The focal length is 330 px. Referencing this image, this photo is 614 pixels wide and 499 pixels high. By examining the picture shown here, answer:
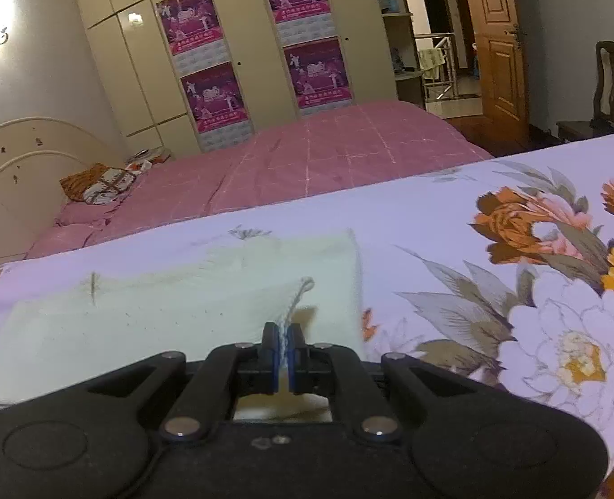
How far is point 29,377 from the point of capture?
8.20 inches

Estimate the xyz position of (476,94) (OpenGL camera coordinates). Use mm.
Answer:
(2400, 2149, -3890)

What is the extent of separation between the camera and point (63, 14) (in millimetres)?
1456

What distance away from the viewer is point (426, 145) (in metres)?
1.152

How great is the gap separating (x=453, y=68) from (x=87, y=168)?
4569 millimetres

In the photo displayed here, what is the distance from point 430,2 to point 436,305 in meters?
6.031

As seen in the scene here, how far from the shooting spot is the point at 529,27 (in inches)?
71.48

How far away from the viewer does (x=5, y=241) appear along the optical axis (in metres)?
1.059

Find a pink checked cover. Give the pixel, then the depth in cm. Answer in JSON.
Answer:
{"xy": [336, 153], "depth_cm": 125.8}

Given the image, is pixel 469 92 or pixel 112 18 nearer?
pixel 112 18

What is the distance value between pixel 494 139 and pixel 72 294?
2.984 meters

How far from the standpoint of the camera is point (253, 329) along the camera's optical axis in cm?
19.8

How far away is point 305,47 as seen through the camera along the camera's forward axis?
6.873 ft

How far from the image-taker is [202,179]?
1496mm

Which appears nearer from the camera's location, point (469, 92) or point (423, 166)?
point (423, 166)

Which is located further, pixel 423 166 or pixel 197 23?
pixel 197 23

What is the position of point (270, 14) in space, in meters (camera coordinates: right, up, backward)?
(-0.226, 1.656, -1.930)

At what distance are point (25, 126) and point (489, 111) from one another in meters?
3.787
